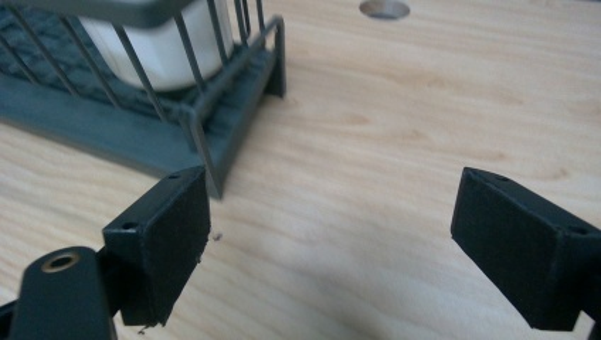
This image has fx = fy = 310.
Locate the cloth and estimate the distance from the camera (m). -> I can't tell, because I don't see any cloth.
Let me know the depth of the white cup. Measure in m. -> 0.135 meters
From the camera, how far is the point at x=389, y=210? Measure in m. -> 0.164 meters
